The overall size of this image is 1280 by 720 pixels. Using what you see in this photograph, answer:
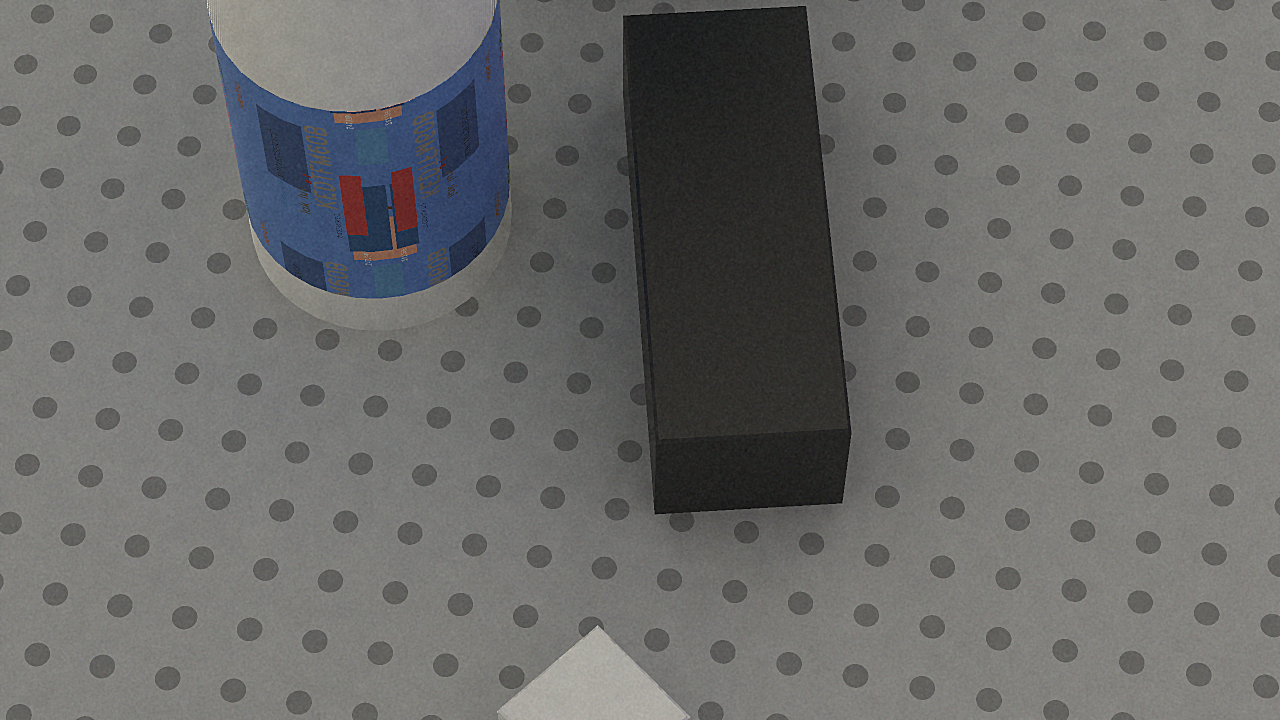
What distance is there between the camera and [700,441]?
0.710 m

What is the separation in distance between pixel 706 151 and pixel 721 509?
0.078m

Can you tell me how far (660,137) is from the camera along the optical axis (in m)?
0.744

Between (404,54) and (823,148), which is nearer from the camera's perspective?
(404,54)

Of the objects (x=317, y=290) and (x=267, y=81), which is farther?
(x=317, y=290)

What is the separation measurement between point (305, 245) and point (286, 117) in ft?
0.172

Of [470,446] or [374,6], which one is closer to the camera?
[374,6]

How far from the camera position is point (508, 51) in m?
0.796

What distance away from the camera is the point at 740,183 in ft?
2.423

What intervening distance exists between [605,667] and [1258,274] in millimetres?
183

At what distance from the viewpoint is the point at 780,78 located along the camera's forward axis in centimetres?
75.1

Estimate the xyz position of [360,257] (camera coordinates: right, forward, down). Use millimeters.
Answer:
(-60, 733, -22)

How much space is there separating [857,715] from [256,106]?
0.585 feet

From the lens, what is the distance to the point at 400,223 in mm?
722

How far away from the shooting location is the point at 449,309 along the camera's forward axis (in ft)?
2.503

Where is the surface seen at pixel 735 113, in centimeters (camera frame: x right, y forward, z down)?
(2.1, 74.7, -5.4)

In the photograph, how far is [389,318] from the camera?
757 mm
